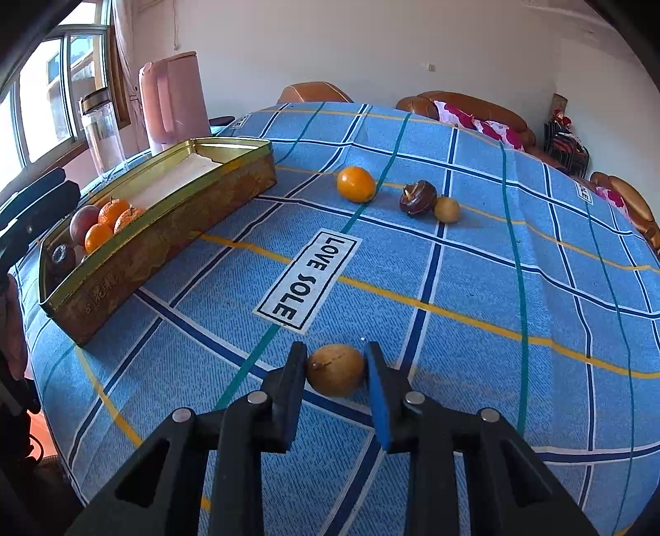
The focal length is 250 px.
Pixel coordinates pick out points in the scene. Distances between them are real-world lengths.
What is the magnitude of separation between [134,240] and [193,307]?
7.8 centimetres

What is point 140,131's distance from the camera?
1419 millimetres

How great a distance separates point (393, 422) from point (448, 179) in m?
0.299

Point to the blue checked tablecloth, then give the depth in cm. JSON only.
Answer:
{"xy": [474, 264], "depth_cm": 18.3}

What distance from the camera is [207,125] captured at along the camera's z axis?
400 mm

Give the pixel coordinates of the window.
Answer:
(45, 99)

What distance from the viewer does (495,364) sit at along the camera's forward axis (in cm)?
12.5

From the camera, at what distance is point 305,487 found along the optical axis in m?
0.086

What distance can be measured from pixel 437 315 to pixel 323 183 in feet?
0.648

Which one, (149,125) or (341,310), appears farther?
(149,125)

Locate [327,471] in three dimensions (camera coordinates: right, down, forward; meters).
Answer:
(-0.003, 0.085, 0.092)

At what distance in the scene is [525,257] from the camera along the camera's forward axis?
18.6 cm

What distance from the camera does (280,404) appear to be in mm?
76

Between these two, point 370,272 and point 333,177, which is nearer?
point 370,272

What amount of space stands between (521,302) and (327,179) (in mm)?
238

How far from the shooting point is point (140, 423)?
96 mm

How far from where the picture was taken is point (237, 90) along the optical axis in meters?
1.727

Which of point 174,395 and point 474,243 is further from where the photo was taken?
point 474,243

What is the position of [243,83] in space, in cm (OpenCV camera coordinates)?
(-82.3, -185.8, 169.1)

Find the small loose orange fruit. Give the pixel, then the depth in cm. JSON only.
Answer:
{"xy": [356, 184], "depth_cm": 22.8}
